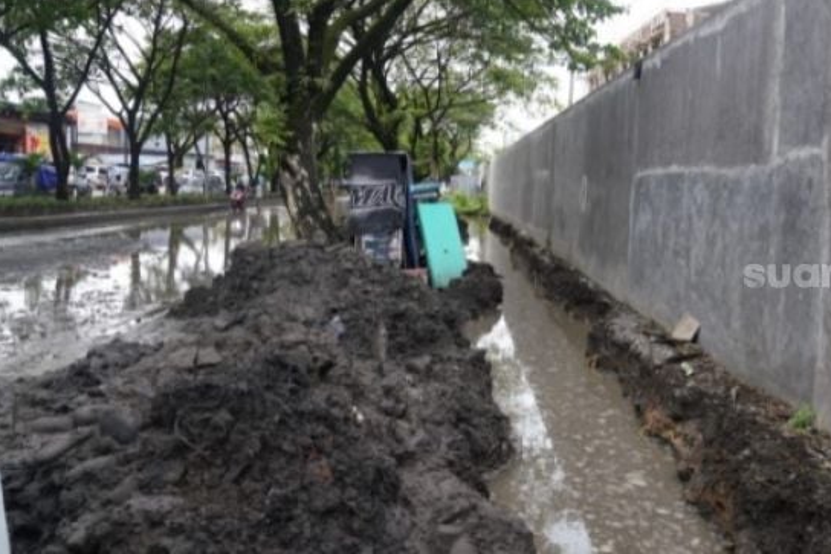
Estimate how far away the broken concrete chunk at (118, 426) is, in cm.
375.2
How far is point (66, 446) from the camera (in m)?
3.660
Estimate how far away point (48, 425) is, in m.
4.117
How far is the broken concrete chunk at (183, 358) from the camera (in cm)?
489.3
